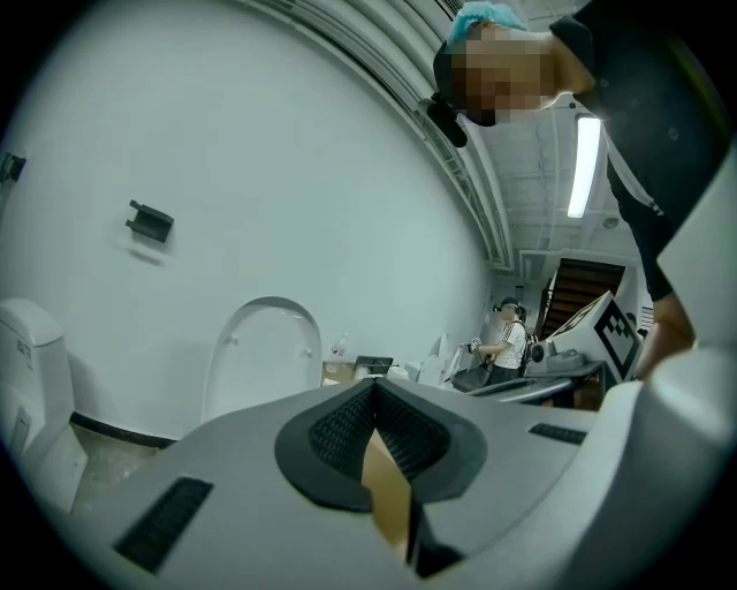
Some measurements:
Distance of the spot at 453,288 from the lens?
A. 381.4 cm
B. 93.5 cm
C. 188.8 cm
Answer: C. 188.8 cm
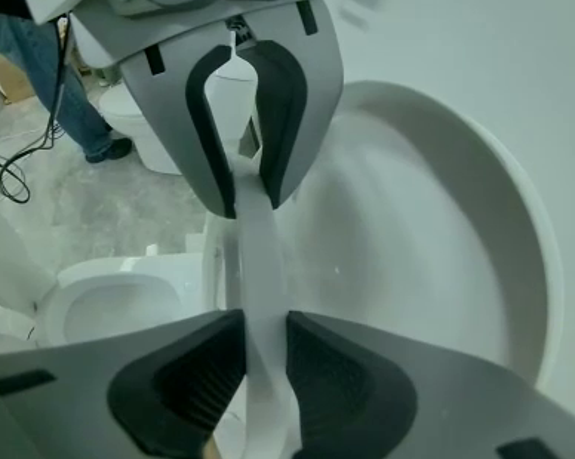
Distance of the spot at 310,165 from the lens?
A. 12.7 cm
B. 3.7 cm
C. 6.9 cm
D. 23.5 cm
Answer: A. 12.7 cm
